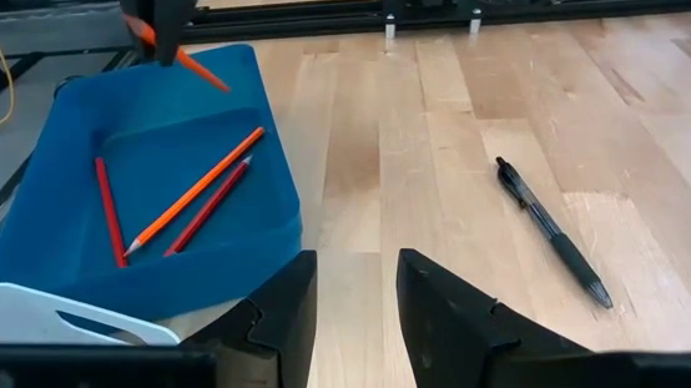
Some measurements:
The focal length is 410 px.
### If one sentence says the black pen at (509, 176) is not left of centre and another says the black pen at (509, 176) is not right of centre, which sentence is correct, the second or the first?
the first

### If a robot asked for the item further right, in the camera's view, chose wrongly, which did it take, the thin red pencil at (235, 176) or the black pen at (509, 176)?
the thin red pencil

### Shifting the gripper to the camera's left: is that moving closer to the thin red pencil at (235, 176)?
yes

